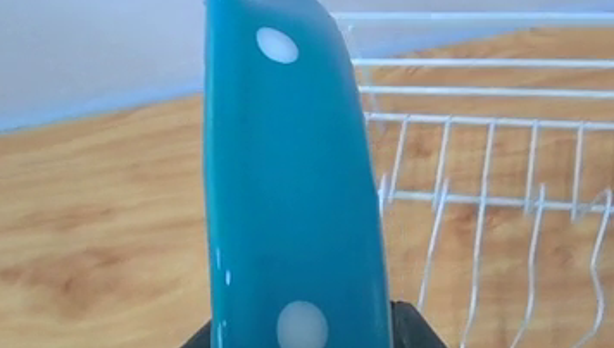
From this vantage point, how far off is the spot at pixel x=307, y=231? ~10.1 centimeters
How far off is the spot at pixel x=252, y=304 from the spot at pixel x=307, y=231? ~1.3 centimeters
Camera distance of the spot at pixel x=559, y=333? ~45.4 centimeters
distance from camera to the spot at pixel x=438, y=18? ~52.7 centimeters
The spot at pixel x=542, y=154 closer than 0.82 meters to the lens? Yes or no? yes
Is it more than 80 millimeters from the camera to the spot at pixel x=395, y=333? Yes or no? yes
